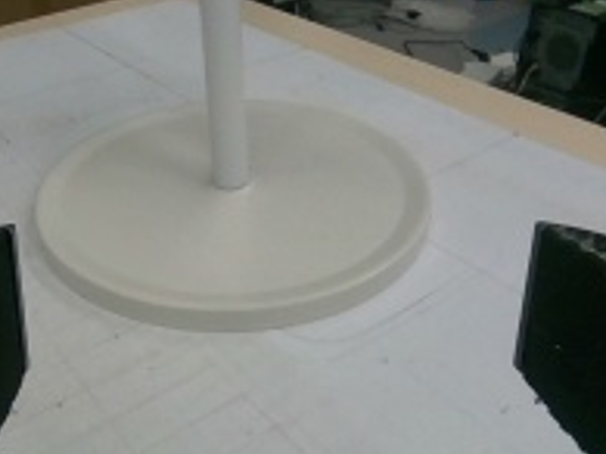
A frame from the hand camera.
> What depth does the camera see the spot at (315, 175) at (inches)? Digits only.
14.7
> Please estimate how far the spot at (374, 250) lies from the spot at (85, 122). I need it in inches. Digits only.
9.2
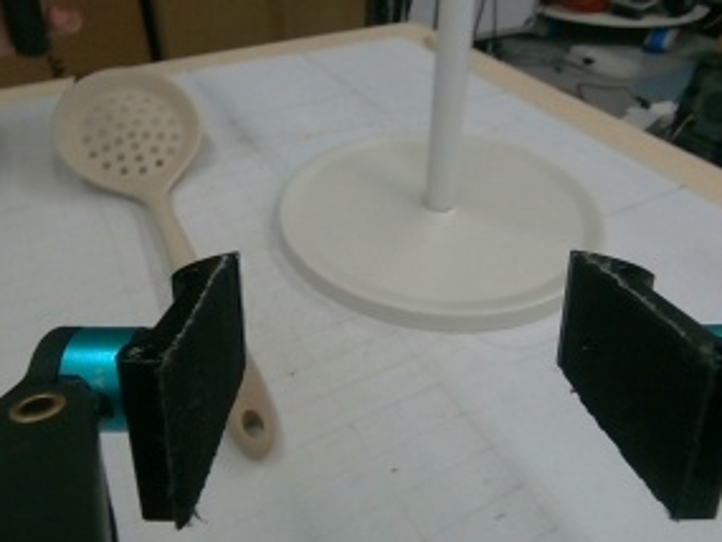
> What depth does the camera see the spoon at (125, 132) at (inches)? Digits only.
15.8
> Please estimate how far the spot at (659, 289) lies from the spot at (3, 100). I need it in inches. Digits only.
22.7
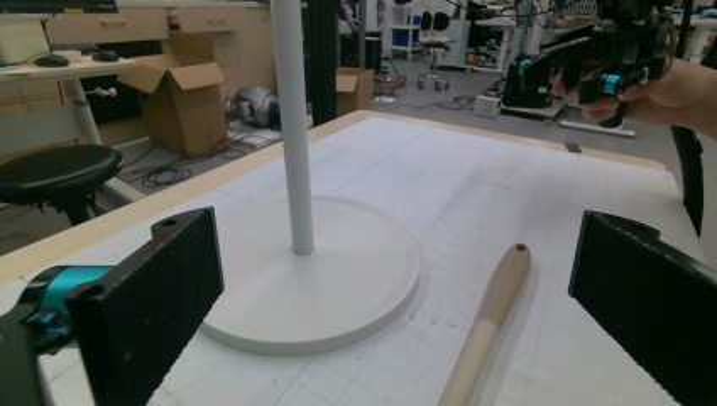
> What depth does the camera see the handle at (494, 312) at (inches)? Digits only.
10.5
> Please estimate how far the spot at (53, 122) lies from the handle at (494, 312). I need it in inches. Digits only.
76.5
